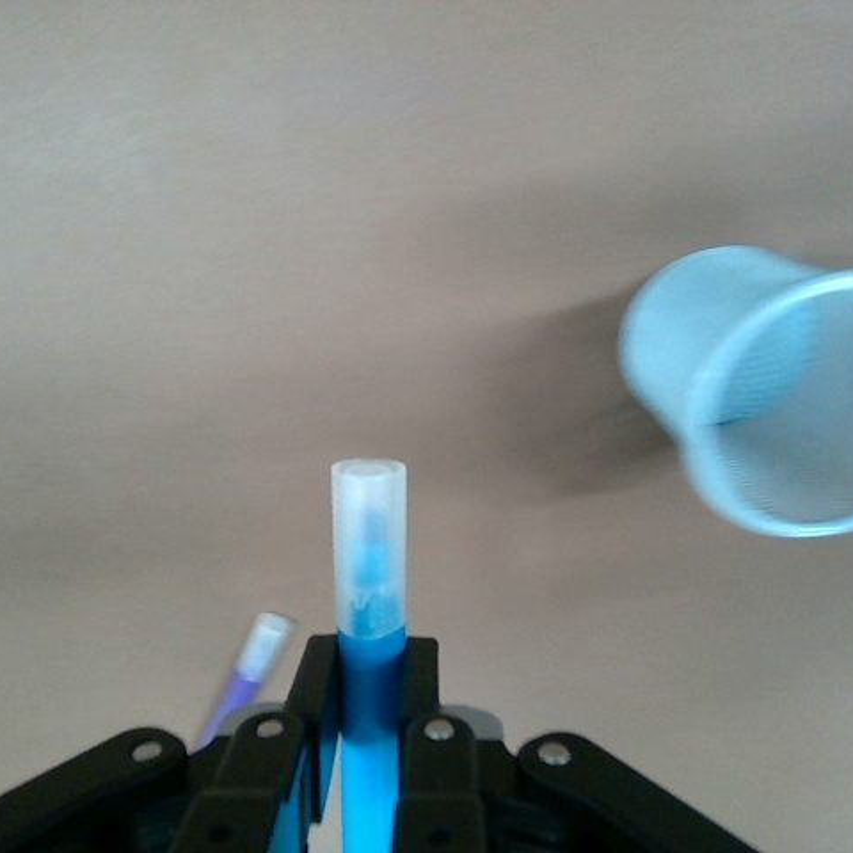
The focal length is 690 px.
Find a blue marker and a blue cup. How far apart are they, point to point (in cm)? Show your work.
Blue marker: pixel (370, 587), depth ≈ 14.2 cm
Blue cup: pixel (816, 400), depth ≈ 28.9 cm
Gap in the image plane ≈ 18.3 cm
Depth gap = 28.9 - 14.2 = 14.7 cm
Straight-line distance = sqrt(gap in the image plane^2 + depth gap^2) = sqrt(18.3^2 + 14.7^2) = 23.5 cm
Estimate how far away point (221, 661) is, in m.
0.377
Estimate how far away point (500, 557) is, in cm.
35.0
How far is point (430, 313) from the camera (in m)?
0.306
